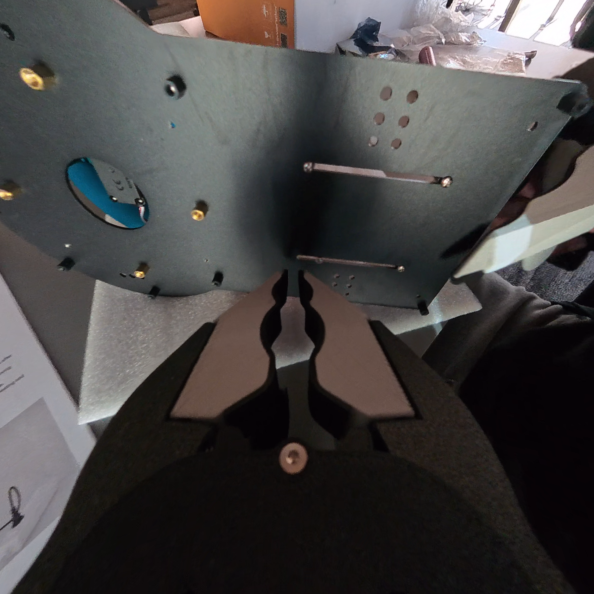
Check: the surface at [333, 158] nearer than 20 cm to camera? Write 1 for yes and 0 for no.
1

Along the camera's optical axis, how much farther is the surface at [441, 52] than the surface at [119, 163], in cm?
32.6

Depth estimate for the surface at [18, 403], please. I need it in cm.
16.1

